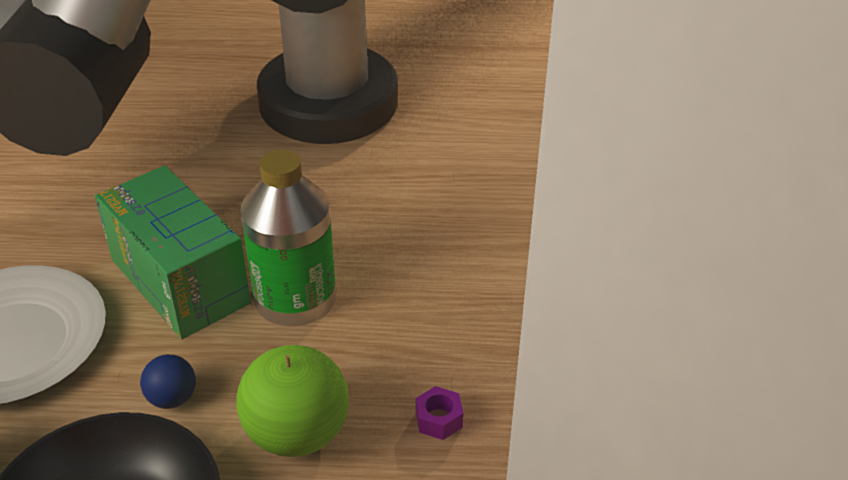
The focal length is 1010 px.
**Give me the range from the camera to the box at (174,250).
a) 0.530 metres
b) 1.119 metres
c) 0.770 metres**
c

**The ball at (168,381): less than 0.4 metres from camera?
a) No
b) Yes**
a

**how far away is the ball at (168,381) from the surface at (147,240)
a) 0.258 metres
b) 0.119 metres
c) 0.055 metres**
b

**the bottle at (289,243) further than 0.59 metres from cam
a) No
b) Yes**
b

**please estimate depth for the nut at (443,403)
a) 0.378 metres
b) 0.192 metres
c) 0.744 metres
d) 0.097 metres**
c

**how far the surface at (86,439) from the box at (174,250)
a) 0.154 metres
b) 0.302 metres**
a

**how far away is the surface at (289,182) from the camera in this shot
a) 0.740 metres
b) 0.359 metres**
a

